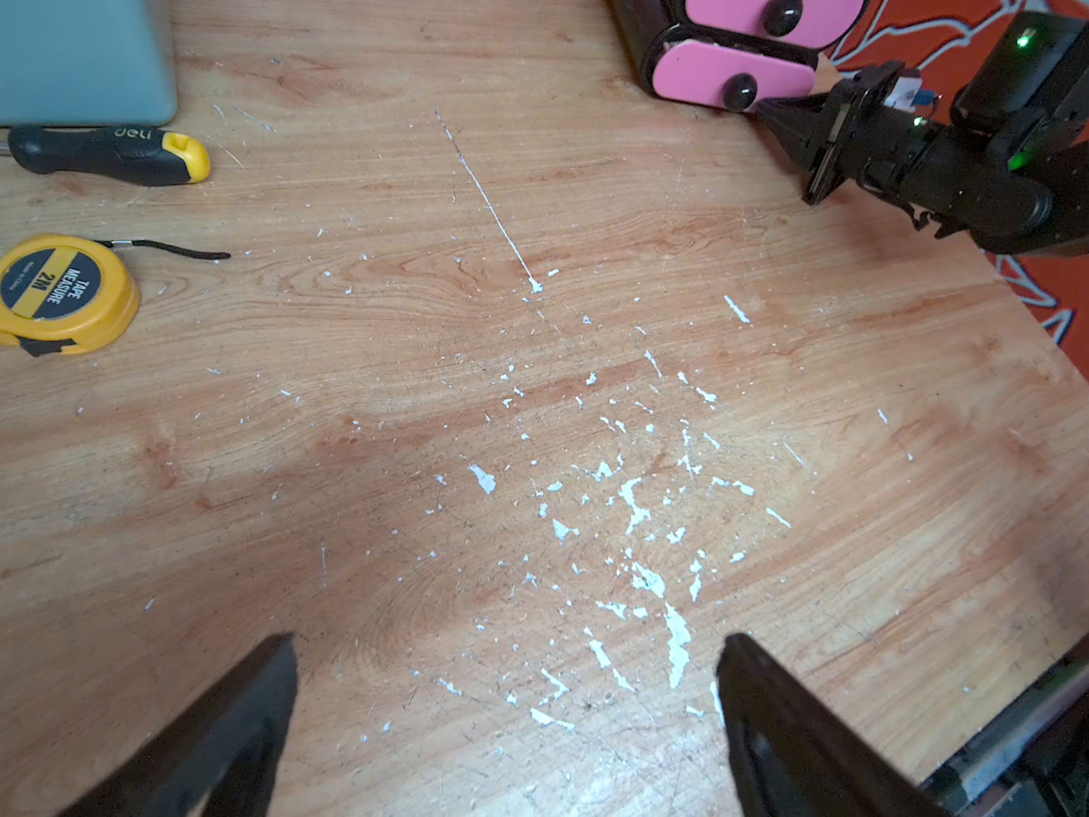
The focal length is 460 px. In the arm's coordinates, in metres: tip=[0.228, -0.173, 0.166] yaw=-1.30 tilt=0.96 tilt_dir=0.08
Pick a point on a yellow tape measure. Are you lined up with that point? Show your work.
Yellow tape measure: pixel (56, 299)
Going straight down, the gripper lands at: (422, 649)
Gap right in the image ≈ -0.195 m
Gap up in the image ≈ 0.146 m
Image right, in the arm's axes = (cos(yaw), sin(yaw)) = (cos(-1.30), sin(-1.30)) = (0.267, -0.964)
Image up, in the arm's axes = (-sin(yaw), cos(yaw)) = (0.964, 0.267)
Move = gap right * image right + gap up * image up = -0.195 * (0.267, -0.964) + 0.146 * (0.964, 0.267) = (0.089, 0.227) m
New position = tip + move = (0.228, -0.173) + (0.089, 0.227) = (0.317, 0.054) m
Length of the move = sqrt(0.089^2 + 0.227^2) = 0.244 m
Lined up (within 0.02 m)? 0.244 >= 0.02, so no
